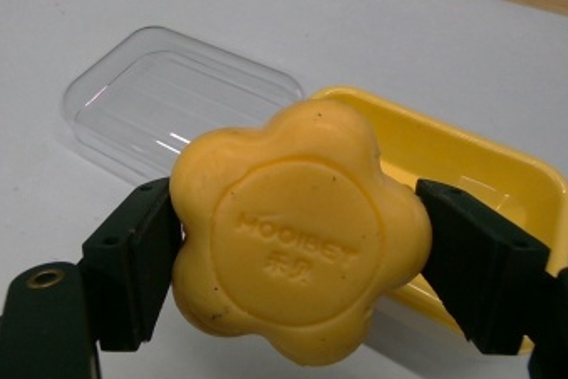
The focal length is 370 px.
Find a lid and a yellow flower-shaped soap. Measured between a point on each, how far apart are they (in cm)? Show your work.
Lid: pixel (170, 89), depth ≈ 24.1 cm
Yellow flower-shaped soap: pixel (307, 228), depth ≈ 7.4 cm
Offset across the image ≈ 10.3 cm
Depth offset = 24.1 - 7.4 = 16.7 cm
Distance = sqrt(offset across the image^2 + depth offset^2) = sqrt(10.3^2 + 16.7^2) = 19.6 cm
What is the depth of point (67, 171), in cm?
20.7
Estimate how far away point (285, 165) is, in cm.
7.2
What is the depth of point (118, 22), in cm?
28.0
